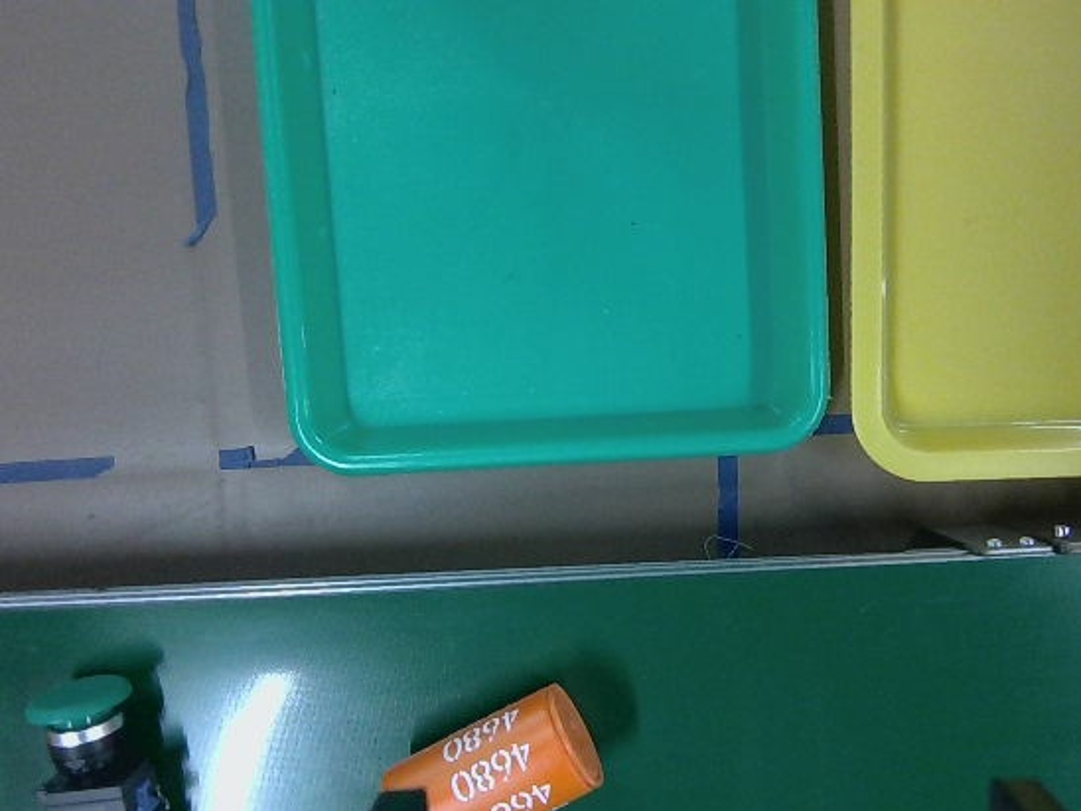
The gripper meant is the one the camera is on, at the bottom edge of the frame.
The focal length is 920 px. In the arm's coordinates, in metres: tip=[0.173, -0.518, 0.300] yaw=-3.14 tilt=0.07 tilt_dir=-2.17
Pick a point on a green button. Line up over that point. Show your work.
Green button: at (85, 701)
Going straight down, the gripper lands at: (644, 580)
Gap right in the picture ≈ -0.235 m
Gap up in the picture ≈ -0.044 m
Picture right, in the arm's axes = (cos(yaw), sin(yaw)) = (cos(-3.14), sin(-3.14)) = (-1.000, -0.002)
Picture up, in the arm's axes = (-sin(yaw), cos(yaw)) = (0.002, -1.000)
Move = gap right × picture right + gap up × picture up = -0.235 × (-1.000, -0.002) + (-0.044) × (0.002, -1.000) = (0.235, 0.044) m
Goal = tip + move = (0.173, -0.518) + (0.235, 0.044) = (0.408, -0.474) m
Length of the move = √(0.235² + 0.044²) = 0.239 m
Already lined up (within 0.02 m)? 0.239 ≥ 0.02, so no
